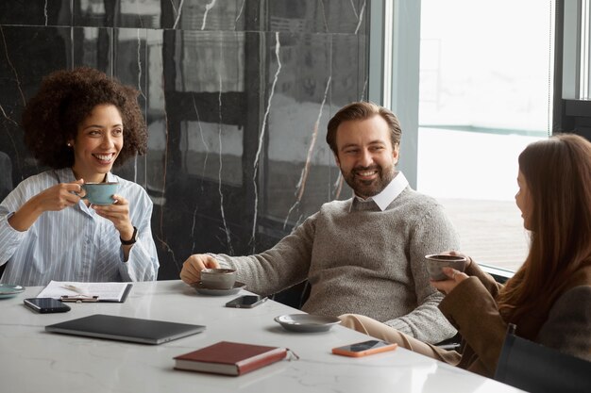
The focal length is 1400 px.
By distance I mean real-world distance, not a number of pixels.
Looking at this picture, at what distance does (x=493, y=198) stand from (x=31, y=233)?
241 centimetres

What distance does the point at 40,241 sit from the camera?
193 inches

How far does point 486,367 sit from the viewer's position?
3.55 m

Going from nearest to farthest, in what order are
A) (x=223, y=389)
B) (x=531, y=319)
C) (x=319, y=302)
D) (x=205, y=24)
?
1. (x=223, y=389)
2. (x=531, y=319)
3. (x=319, y=302)
4. (x=205, y=24)

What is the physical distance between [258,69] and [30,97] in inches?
50.0

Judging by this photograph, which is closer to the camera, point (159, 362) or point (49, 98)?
point (159, 362)

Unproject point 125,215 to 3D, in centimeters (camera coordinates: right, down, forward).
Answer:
(-57, 6, 469)

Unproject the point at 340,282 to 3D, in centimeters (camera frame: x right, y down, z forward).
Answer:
(16, 30, 489)

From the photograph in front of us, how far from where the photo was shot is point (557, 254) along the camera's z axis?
11.2 feet

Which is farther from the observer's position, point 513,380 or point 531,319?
point 531,319

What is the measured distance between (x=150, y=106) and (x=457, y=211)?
1.62m

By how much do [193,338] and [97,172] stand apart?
6.12 ft

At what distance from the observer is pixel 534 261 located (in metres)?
3.47

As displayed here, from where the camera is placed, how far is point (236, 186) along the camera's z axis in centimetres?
719

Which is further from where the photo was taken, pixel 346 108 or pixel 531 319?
pixel 346 108

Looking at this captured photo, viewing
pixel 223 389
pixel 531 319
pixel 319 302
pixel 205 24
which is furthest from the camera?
pixel 205 24

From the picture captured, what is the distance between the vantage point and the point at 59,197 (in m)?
4.57

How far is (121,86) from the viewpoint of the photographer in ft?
17.7

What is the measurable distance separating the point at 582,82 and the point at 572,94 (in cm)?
6

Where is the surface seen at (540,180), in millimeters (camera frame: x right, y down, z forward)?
(610, -40, 3482)

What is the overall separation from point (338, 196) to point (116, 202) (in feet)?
10.4

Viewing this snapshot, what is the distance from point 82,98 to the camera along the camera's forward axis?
5.17 metres

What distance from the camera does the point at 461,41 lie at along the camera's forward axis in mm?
6778
